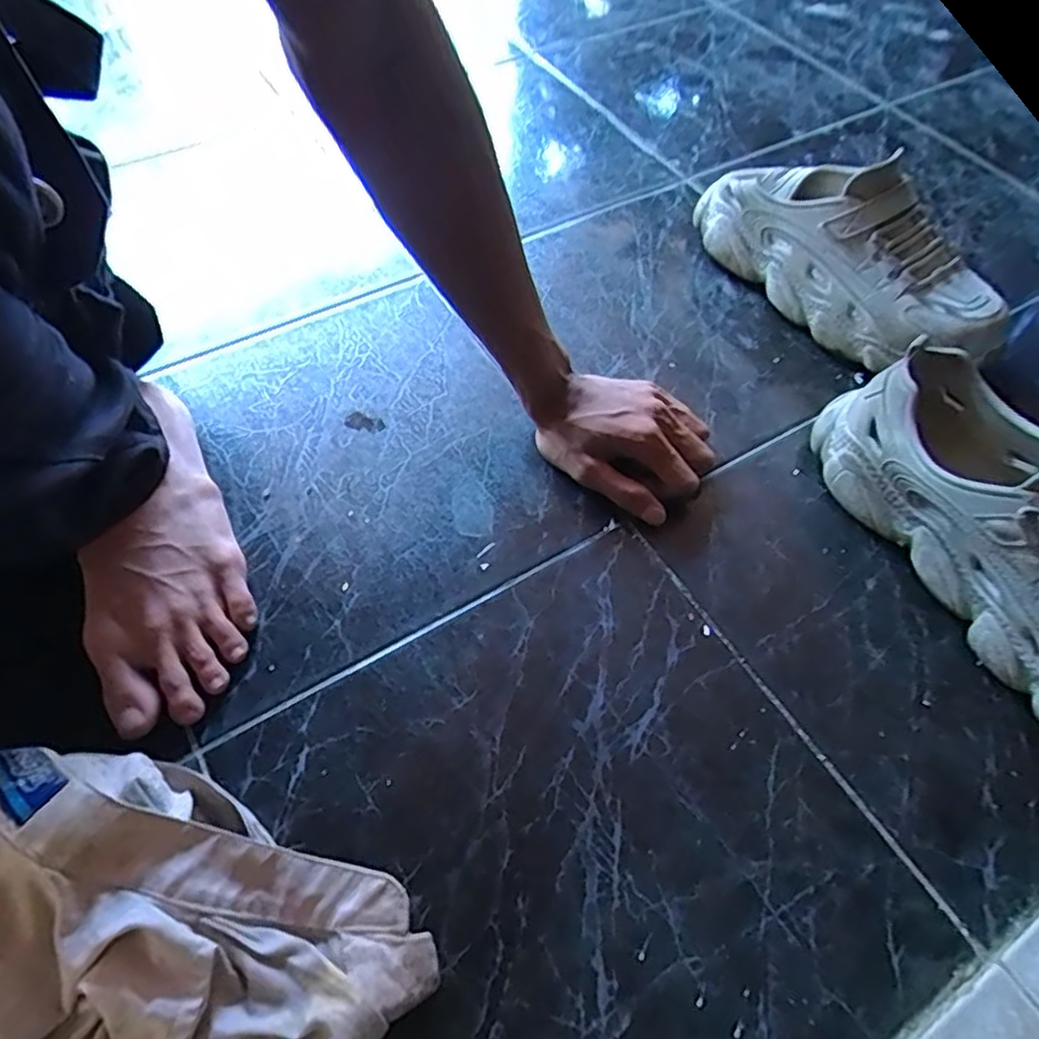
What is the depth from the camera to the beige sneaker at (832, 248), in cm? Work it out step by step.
Opposite edges: (695, 206), (1003, 339)
Physical size across the line of sight ~ 27.7 cm
Apparent size = sqrt((1003 - 695)**2 + (339 - 206)**2) = 335 px
Focal length ~ 660 px
Depth = focal length * physical size / apparent size = 660 * 27.7 / 335 = 54.6 cm
